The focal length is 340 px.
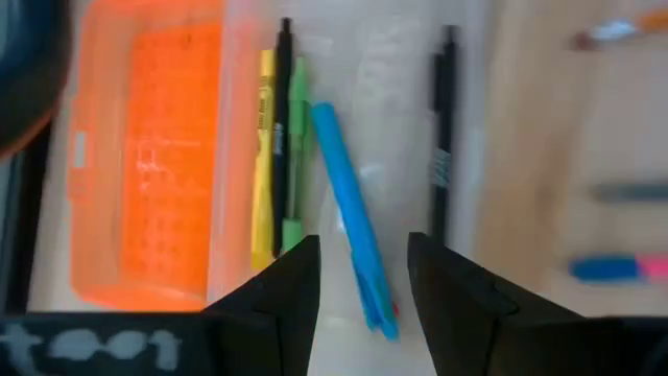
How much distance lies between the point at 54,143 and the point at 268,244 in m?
0.251

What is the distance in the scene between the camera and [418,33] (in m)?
0.183

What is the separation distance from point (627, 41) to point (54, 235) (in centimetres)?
42.9

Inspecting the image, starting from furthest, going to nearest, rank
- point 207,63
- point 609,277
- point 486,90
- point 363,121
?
point 207,63 > point 363,121 > point 486,90 > point 609,277

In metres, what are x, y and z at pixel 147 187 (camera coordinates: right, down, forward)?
(-0.143, -0.003, 0.255)

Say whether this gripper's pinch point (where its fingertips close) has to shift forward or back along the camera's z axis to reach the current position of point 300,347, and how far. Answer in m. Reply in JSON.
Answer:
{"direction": "back", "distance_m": 0.036}

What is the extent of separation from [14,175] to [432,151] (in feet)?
1.188

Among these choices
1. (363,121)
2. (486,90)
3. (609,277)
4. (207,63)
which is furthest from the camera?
(207,63)

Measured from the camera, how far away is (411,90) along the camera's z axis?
184 mm

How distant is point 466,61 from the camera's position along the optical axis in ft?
0.579

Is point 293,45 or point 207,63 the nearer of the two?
point 293,45

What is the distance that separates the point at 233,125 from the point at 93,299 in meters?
0.160

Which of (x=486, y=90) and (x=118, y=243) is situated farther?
(x=118, y=243)

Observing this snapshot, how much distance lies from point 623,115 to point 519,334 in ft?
0.505

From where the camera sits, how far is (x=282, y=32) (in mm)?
202

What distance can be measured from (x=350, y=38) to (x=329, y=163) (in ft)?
0.249

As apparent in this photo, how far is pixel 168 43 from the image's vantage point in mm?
249

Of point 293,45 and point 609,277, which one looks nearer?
point 609,277

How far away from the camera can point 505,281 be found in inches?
2.84

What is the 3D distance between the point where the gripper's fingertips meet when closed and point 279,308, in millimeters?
53

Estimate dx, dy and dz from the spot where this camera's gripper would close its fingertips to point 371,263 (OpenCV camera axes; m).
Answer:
(0.008, 0.019, 0.068)

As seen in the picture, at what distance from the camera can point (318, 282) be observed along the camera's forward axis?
9.8cm

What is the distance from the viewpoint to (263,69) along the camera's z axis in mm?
205

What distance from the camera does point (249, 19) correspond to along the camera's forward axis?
0.209m

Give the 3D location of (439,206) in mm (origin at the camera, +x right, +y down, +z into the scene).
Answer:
(53, 8, 175)

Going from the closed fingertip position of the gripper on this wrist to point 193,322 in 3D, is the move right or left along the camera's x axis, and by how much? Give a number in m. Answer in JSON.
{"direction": "left", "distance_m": 0.025}

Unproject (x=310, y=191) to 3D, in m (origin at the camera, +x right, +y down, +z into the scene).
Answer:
(-0.015, 0.000, 0.202)
